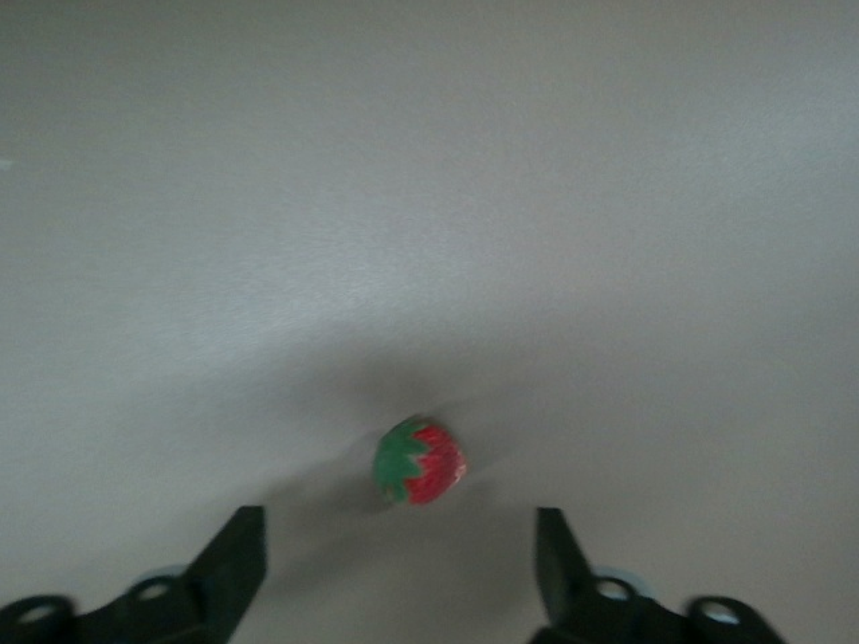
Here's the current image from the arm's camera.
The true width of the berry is 3 cm.
